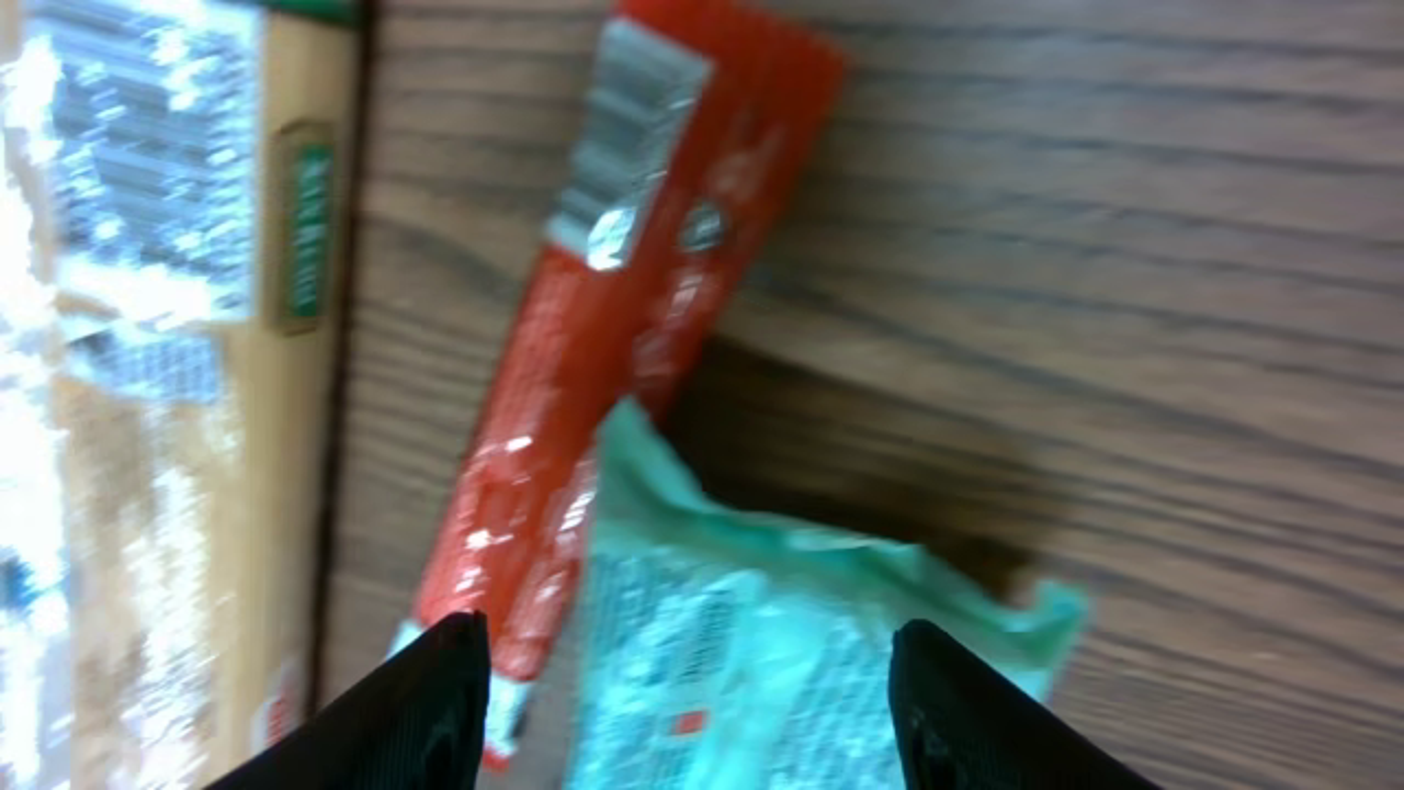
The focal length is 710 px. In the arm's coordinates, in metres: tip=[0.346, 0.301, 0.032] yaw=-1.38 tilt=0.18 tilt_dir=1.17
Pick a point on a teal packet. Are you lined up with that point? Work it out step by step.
Teal packet: pixel (742, 604)
Where the gripper would land: (707, 600)
Offset right in the image ≈ 0.006 m
Offset up in the image ≈ 0.000 m
Image right, in the arm's axes = (cos(yaw), sin(yaw)) = (cos(-1.38), sin(-1.38)) = (0.190, -0.982)
Image up, in the arm's axes = (-sin(yaw), cos(yaw)) = (0.982, 0.190)
Move = offset right × image right + offset up × image up = 0.006 × (0.190, -0.982) + 0.000 × (0.982, 0.190) = (0.001, -0.006) m
New position = tip + move = (0.346, 0.301) + (0.001, -0.006) = (0.347, 0.295) m
Distance to move = √(0.001² + (-0.006)²) = 0.006 m
Lined up (within 0.02 m)? 0.006 < 0.02, so yes
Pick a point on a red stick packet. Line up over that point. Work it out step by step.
Red stick packet: pixel (714, 88)
Where the gripper would land: (707, 600)
Offset right in the image ≈ -0.001 m
Offset up in the image ≈ 0.072 m
Image right, in the arm's axes = (cos(yaw), sin(yaw)) = (cos(-1.38), sin(-1.38)) = (0.190, -0.982)
Image up, in the arm's axes = (-sin(yaw), cos(yaw)) = (0.982, 0.190)
Move = offset right × image right + offset up × image up = -0.001 × (0.190, -0.982) + 0.072 × (0.982, 0.190) = (0.071, 0.015) m
New position = tip + move = (0.346, 0.301) + (0.071, 0.015) = (0.417, 0.316) m
Distance to move = √(0.071² + 0.015²) = 0.073 m
Already lined up (within 0.02 m)? 0.073 ≥ 0.02, so no
